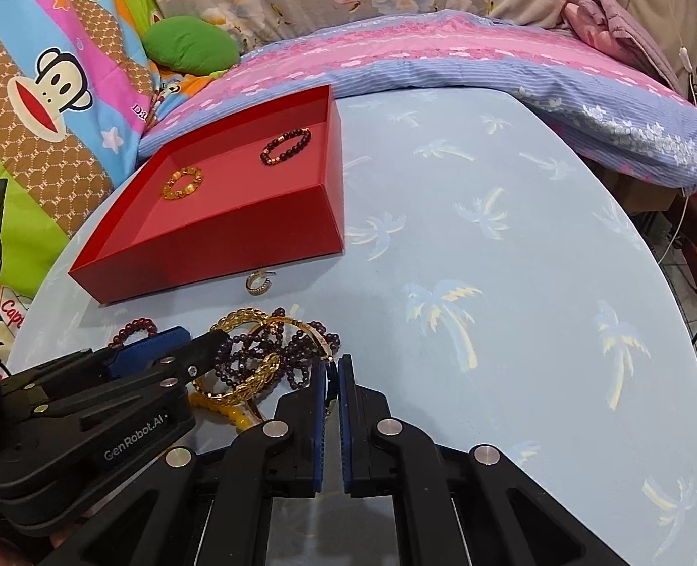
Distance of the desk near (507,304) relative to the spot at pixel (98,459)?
18.2 cm.

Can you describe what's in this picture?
Black gripper jaws reach over a pile of bead and gold-coloured jewellery on a pale blue surface, near an open red box holding two bracelets, with colourful bedding behind.

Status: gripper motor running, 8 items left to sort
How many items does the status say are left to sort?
The status says 8 items are left to sort.

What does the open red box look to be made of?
It looks like it is made of stiff cardboard.

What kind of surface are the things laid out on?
They are on a pale blue surface with a palm tree pattern.

